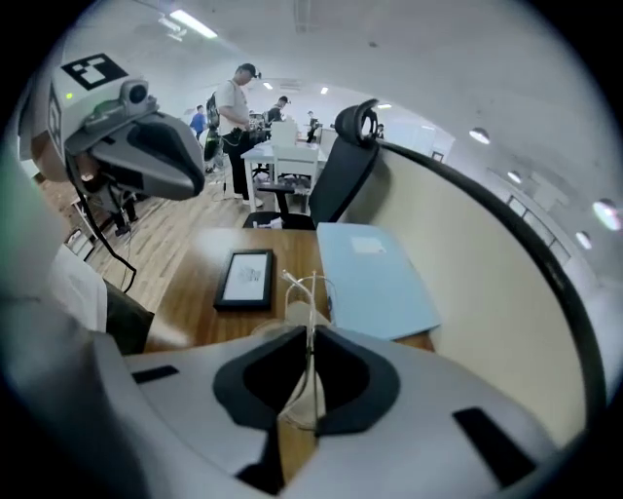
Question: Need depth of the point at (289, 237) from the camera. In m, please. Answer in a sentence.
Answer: I'd estimate 0.430 meters.

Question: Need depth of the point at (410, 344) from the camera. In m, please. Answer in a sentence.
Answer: I'd estimate 0.251 meters.

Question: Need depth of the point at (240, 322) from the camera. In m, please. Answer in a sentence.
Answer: I'd estimate 0.247 meters.

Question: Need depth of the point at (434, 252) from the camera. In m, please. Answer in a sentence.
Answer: I'd estimate 0.292 meters.

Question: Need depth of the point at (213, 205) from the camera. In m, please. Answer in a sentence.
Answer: I'd estimate 1.813 meters.

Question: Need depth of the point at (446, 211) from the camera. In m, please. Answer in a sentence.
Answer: I'd estimate 0.260 meters.

